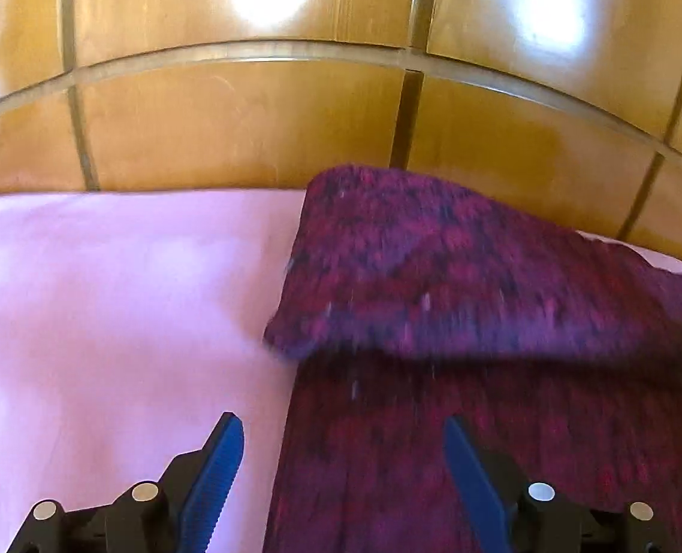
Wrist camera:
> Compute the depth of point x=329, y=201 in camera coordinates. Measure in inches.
9.4
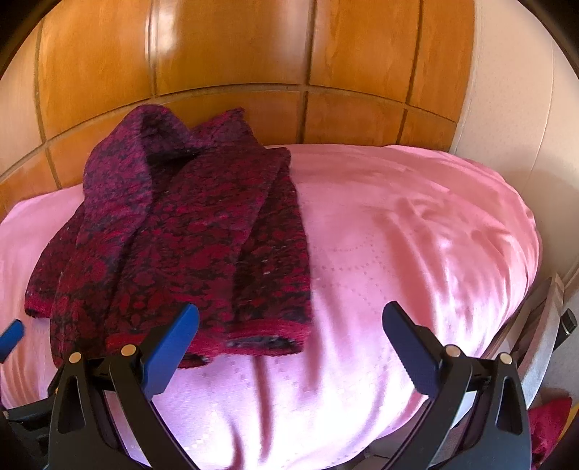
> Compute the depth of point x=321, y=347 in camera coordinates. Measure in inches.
6.2
